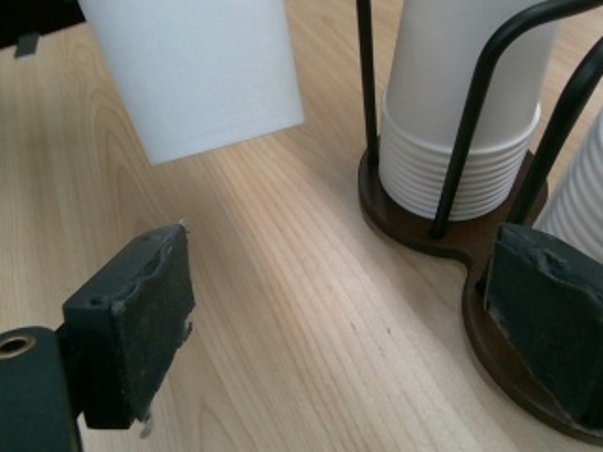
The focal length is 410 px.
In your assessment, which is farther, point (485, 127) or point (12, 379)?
point (485, 127)

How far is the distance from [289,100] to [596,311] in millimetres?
94

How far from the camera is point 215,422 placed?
184mm

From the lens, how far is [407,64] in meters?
0.176

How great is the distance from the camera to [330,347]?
0.653 ft

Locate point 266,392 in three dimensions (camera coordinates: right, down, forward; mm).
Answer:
(-16, 77, 190)

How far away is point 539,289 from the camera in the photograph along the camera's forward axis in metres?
0.076

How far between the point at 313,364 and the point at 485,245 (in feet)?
0.349

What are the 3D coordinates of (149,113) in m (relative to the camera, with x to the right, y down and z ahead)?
(-0.044, -0.032, 0.118)

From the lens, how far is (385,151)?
0.220m

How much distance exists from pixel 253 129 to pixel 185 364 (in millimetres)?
134

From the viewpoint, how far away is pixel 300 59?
14.14 inches

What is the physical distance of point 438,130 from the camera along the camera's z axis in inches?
7.08

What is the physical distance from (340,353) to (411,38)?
144 millimetres

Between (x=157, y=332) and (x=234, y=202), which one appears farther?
(x=234, y=202)

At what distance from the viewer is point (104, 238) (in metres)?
0.259

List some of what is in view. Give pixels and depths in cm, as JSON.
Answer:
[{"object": "cup", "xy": [195, 72], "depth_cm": 11.0}]

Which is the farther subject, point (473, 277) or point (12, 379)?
point (473, 277)
